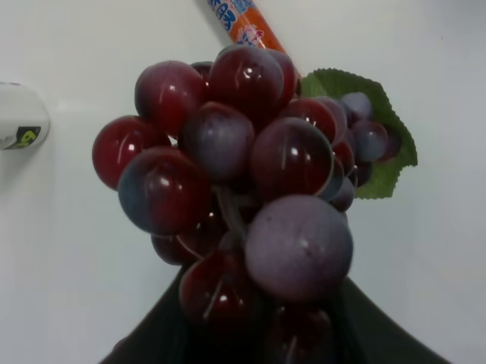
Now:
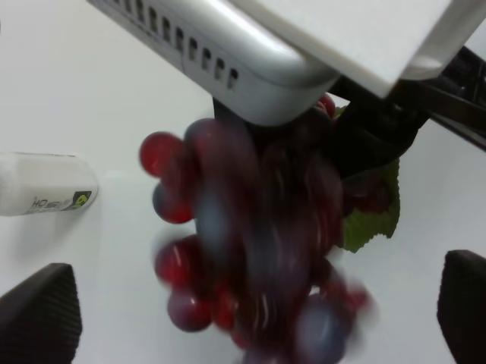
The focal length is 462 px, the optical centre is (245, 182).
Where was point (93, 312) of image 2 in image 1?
[50, 264]
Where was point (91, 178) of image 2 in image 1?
[41, 111]
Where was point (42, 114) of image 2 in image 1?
out of view
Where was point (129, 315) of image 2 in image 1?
[90, 269]
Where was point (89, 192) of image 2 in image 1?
[38, 128]
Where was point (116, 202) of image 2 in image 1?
[71, 141]
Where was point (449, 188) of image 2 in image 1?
[465, 127]
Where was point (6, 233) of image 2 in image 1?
out of view
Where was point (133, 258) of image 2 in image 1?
[92, 205]
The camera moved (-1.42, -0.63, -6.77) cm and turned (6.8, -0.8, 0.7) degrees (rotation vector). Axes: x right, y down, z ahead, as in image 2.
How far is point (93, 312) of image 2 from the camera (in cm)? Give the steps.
Same point in image 1: (50, 264)
Lens distortion: small
Corrected for the turn = (50, 264) rotated by (-6.8, 0.8, -0.7) degrees = (53, 324)
Parallax in x = 53 - 93 = -40 px
Pixels from centre = 53 - 245 = -192 px
Depth = (focal length * move right - pixels from centre * move ahead) / parallax = (462 * (-1.42) - (-192) * (-6.77)) / (-40) = (-656.04 - 1299.84) / (-40) = -1955.88 / (-40) = 48.9 cm
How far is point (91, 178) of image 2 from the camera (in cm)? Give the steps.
Same point in image 1: (41, 111)
Lens distortion: small
Corrected for the turn = (41, 111) rotated by (-6.8, 0.8, -0.7) degrees = (50, 169)
Parallax in x = 50 - 91 = -41 px
Pixels from centre = 50 - 245 = -195 px
Depth = (focal length * move right - pixels from centre * move ahead) / parallax = (462 * (-1.42) - (-195) * (-6.77)) / (-41) = (-656.04 - 1320.15) / (-41) = -1976.19 / (-41) = 48.2 cm
